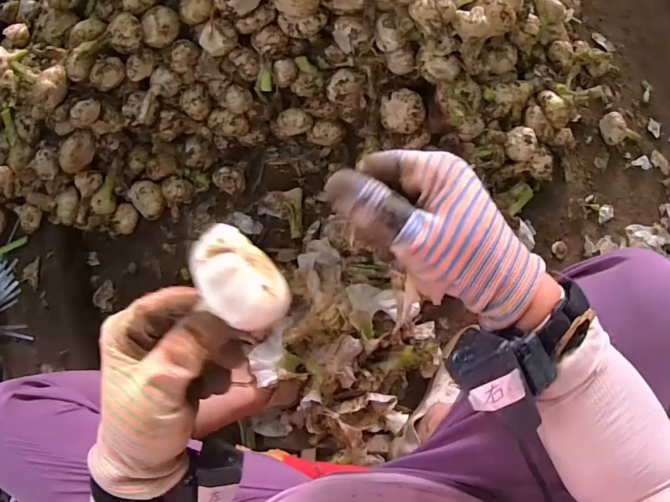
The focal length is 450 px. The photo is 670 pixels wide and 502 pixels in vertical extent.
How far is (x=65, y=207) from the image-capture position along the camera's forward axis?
0.56m

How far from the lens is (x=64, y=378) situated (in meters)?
0.36

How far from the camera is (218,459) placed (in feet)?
0.82

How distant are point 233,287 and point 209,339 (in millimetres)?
31

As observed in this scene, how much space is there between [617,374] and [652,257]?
10.6 cm

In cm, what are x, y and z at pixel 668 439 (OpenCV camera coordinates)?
(22.1, 12.3, 21.5)

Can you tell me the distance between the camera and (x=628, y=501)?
203 mm

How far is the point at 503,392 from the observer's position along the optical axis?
0.21 m

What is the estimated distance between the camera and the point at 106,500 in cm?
20.9

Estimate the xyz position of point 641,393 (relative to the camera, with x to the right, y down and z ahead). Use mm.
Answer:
(197, 90, 226)

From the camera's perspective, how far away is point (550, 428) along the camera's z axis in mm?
239

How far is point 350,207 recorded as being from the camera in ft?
0.75

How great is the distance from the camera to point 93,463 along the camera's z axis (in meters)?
0.21

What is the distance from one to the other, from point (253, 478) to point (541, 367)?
307mm

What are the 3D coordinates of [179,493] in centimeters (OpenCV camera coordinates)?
(-10.2, 15.2, 24.1)
